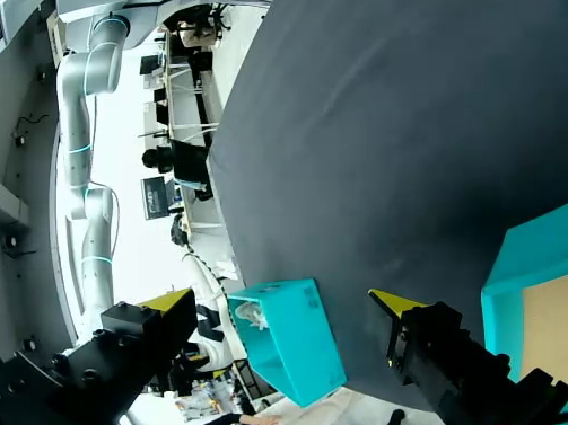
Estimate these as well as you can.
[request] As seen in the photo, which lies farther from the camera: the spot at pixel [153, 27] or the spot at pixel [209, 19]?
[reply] the spot at pixel [209, 19]
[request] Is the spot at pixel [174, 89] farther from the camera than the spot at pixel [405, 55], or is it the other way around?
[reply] the spot at pixel [174, 89]
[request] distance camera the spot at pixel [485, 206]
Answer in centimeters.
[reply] 20.0 centimetres
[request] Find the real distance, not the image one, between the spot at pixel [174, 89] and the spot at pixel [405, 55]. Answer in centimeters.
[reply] 456.0 centimetres
